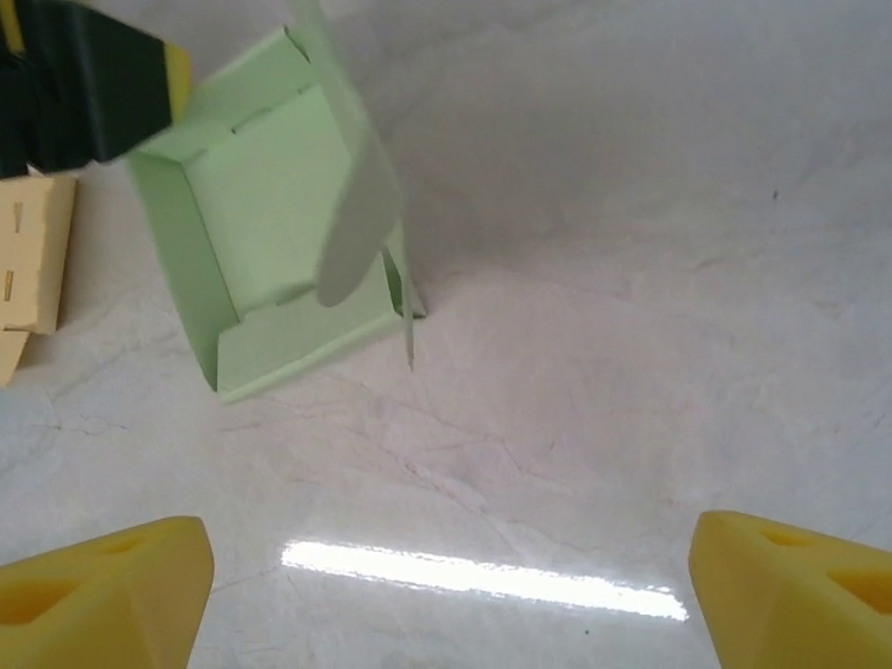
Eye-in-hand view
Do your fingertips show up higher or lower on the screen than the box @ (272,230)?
The fingertips are lower in the frame.
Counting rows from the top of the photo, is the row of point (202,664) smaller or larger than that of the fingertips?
The row number is larger for point (202,664).
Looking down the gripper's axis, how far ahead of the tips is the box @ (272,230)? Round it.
0.23 m ahead.
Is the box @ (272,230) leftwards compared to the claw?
Yep
